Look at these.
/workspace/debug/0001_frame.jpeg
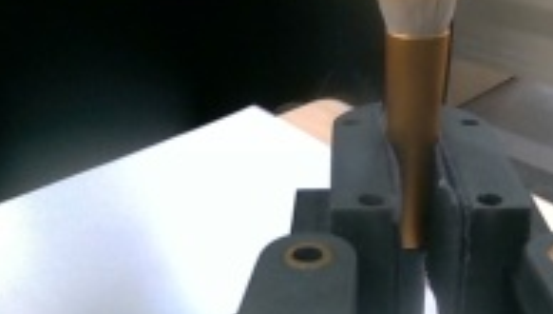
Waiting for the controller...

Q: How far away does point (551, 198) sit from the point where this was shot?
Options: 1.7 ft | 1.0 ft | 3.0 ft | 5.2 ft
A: 5.2 ft
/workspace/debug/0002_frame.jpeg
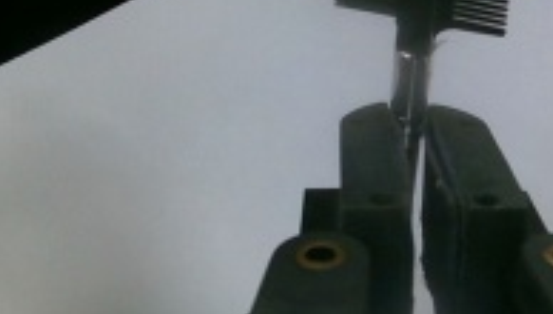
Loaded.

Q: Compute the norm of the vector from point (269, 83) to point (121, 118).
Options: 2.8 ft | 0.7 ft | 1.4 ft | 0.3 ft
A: 0.3 ft
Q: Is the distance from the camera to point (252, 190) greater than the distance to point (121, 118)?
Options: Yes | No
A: No
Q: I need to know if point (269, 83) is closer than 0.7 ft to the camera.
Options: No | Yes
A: No
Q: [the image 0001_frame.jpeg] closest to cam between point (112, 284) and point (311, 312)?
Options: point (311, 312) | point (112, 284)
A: point (311, 312)
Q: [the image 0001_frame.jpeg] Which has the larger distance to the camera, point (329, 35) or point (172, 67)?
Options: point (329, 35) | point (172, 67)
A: point (329, 35)
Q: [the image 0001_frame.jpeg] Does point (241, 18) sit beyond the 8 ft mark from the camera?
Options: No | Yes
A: No
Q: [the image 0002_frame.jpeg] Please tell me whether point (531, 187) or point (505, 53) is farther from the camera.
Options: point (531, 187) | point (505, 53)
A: point (505, 53)
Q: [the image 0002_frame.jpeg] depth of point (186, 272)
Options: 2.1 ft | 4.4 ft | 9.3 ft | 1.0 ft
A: 1.0 ft
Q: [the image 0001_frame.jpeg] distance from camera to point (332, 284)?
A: 0.2 ft
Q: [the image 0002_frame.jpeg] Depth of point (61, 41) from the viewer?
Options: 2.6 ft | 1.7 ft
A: 1.7 ft
